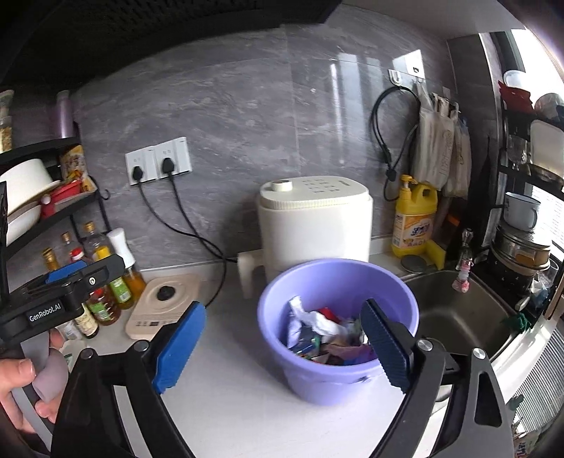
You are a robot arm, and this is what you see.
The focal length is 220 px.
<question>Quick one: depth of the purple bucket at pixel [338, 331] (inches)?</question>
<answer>It's roughly 10.2 inches from the lens.</answer>
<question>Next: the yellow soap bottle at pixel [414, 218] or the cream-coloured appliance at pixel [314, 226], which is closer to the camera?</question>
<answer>It's the cream-coloured appliance.</answer>
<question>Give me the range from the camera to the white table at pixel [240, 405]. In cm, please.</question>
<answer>It's about 26.7 centimeters away.</answer>
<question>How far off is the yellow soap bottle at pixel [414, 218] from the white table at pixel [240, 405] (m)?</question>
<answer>Around 0.596 meters.</answer>
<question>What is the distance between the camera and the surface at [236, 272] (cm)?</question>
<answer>58.8 centimeters from the camera.</answer>
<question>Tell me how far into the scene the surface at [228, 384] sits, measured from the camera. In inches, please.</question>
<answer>Approximately 11.9 inches.</answer>
